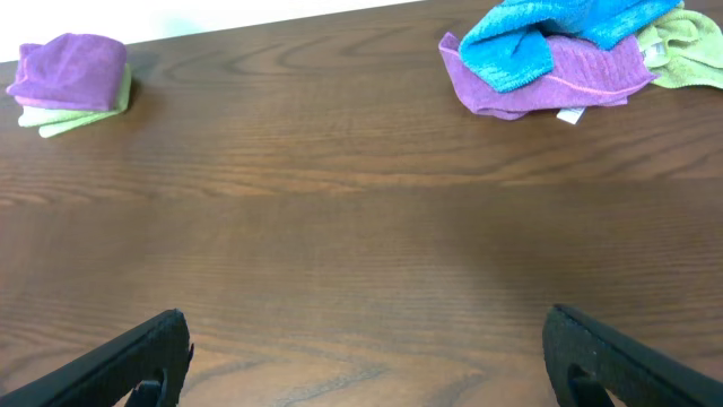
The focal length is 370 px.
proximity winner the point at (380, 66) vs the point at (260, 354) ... The point at (260, 354)
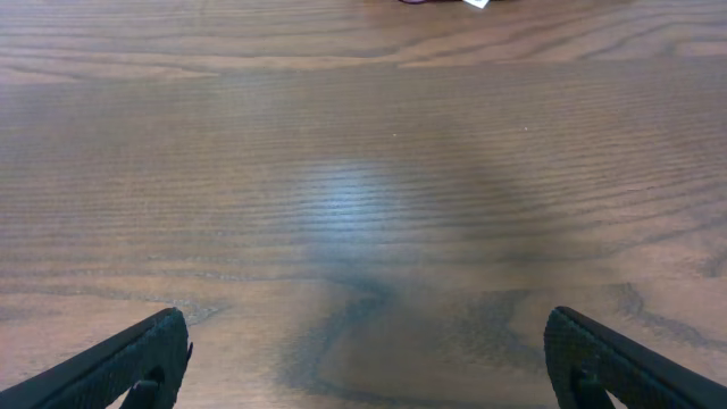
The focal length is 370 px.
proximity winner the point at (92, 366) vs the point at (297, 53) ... The point at (92, 366)
